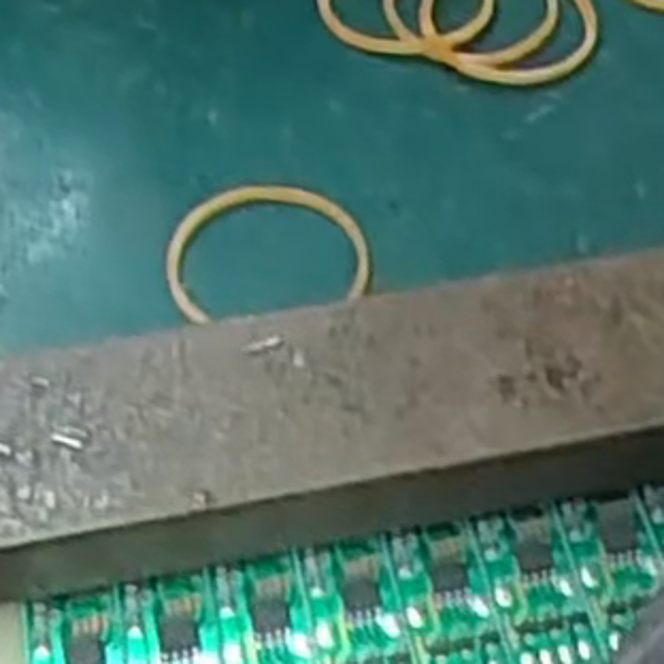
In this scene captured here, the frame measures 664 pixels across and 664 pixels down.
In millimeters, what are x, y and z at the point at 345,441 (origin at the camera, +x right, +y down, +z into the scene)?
(2, 14, 206)

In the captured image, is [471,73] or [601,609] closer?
[601,609]

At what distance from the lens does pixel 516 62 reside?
275 millimetres

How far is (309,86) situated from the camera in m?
0.277

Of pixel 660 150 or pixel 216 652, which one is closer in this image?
pixel 216 652

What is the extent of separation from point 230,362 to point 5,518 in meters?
0.035

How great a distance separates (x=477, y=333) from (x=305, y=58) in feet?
0.281

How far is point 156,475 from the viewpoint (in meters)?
0.204

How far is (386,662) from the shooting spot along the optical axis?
0.675 feet

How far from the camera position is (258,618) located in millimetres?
210

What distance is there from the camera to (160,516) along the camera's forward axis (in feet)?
0.662

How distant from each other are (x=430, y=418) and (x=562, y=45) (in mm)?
97

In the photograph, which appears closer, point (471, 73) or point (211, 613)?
point (211, 613)

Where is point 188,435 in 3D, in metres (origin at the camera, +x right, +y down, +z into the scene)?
(-0.019, 0.013, 0.208)

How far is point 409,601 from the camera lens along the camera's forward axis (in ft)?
0.692

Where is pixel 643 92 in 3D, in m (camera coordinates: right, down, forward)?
(0.055, -0.042, 0.272)

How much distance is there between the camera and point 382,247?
0.253 meters

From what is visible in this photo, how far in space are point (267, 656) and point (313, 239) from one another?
0.074m

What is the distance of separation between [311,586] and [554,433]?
0.125ft

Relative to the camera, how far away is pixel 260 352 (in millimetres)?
214
